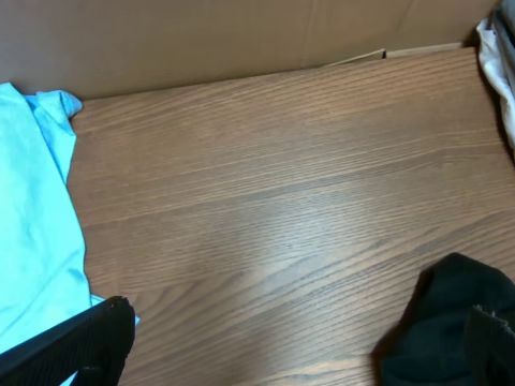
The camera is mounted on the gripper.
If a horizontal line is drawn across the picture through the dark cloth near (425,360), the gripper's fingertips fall above it.
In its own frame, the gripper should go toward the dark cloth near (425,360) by 14.2cm right and 27.6cm down.
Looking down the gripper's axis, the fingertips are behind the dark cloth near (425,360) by 20.3cm.
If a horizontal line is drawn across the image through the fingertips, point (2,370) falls below it.
